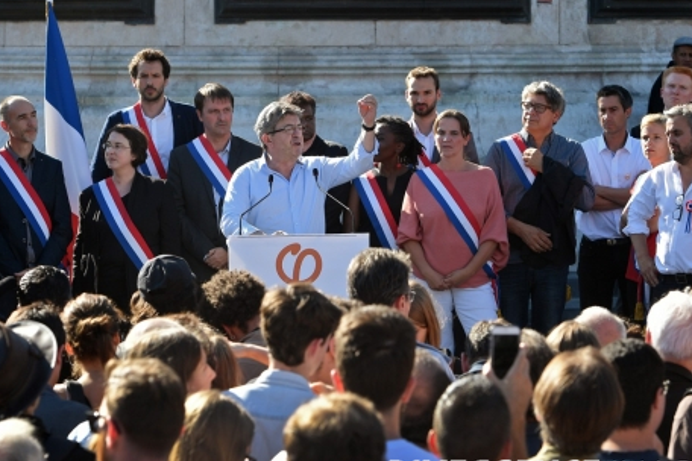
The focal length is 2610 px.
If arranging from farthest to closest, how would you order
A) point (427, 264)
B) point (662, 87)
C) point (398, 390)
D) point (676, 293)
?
1. point (662, 87)
2. point (427, 264)
3. point (676, 293)
4. point (398, 390)

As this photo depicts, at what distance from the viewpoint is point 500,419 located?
22.5 feet

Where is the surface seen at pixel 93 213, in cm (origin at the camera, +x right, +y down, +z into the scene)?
(-153, -11, 1582)

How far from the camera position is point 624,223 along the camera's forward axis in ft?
53.4

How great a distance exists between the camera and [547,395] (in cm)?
722

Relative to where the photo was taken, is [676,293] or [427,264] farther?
[427,264]

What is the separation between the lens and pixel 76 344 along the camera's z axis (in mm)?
9696

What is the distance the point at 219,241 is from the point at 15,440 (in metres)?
9.53

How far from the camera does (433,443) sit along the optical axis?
7.28 metres

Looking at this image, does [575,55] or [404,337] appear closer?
[404,337]

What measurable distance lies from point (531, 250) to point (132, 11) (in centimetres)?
599

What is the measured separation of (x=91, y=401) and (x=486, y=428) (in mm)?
2935

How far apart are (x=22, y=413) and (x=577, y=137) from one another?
1268 centimetres

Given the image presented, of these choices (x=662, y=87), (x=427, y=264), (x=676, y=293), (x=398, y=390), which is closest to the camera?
(x=398, y=390)

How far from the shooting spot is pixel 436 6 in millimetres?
20733

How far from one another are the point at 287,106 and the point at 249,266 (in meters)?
1.49

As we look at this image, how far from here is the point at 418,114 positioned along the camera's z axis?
55.1ft

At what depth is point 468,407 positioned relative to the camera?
6841 mm

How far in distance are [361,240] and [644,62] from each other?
24.6 ft

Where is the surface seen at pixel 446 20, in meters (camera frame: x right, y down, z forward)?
(0.81, -1.68, 20.81)

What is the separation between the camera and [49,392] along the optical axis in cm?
904

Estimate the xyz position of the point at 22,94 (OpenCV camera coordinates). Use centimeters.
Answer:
(-260, -109, 2094)
